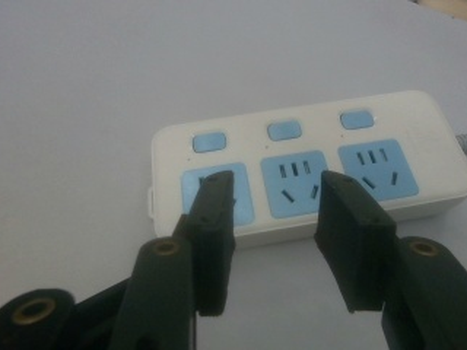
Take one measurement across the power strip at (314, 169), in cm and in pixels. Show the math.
Physical size: about 16.7 cm
Endpoints: (149, 195), (460, 148)
Apparent size = sqrt((460 - 149)^2 + (195 - 148)^2) = 315 px
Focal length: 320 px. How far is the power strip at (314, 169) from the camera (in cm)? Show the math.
Depth = focal length * physical size / apparent size = 320 * 16.7 / 315 = 17.0 cm
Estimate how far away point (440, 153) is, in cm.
16.9
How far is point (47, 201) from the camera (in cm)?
19.3
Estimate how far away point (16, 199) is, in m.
0.19
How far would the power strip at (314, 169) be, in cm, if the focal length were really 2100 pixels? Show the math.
Depth = focal length * physical size / apparent size = 2100 * 16.7 / 315 = 111.3 cm
